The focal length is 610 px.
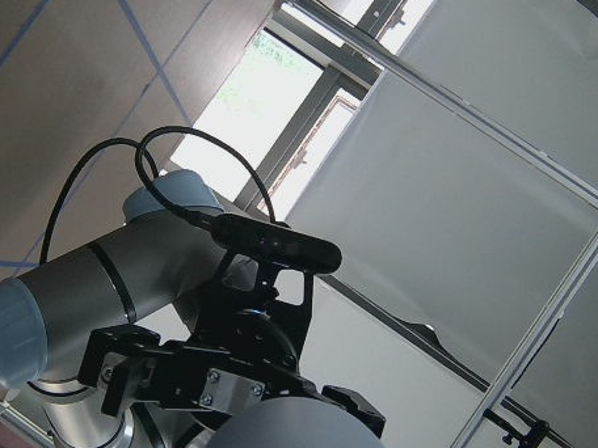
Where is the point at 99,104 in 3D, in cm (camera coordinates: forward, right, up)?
(87.5, -29.1, 17.5)

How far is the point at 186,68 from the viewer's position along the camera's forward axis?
3.663 ft

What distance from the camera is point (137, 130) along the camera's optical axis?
107.8cm

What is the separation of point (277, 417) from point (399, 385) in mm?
2640

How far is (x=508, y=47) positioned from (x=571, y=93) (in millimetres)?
356

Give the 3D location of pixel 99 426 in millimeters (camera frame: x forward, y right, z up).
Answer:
(561, -190, -193)

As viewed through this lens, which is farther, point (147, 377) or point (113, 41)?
point (113, 41)

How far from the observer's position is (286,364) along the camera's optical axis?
0.351 meters

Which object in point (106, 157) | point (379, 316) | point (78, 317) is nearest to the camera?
point (78, 317)

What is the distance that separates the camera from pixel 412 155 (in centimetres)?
281.1

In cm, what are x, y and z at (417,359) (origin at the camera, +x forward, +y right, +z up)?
(268.7, 51.6, -59.4)

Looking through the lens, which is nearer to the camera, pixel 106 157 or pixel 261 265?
pixel 261 265

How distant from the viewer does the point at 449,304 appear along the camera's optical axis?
9.094 feet

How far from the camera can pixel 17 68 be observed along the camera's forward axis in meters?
0.637

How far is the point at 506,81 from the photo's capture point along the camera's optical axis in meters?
2.917

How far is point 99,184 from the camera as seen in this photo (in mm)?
1069

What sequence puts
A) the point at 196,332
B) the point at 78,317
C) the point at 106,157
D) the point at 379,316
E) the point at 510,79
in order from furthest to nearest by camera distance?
the point at 510,79, the point at 379,316, the point at 106,157, the point at 78,317, the point at 196,332

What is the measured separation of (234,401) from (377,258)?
8.310 ft

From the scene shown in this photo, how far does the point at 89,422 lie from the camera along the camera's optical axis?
551mm

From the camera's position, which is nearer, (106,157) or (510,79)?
(106,157)

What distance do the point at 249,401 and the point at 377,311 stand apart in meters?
2.488

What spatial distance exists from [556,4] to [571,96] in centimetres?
43.0

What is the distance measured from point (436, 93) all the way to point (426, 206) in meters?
1.406
